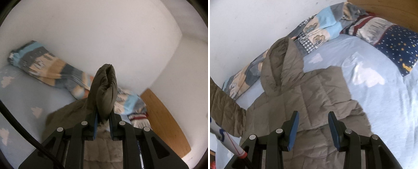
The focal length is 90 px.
What's the distance from my viewpoint to the olive quilted jacket located at [311, 99]? -> Approx. 26.7 cm.
How much distance separates the camera from the spot at [365, 69]? -> Approx. 32.4 cm.
I want to know how far the bed located at [389, 106] is from the camera. -> Approx. 19.5 cm.
Estimate how far from the lens the spot at [388, 96] is. -> Approx. 21.6 cm.
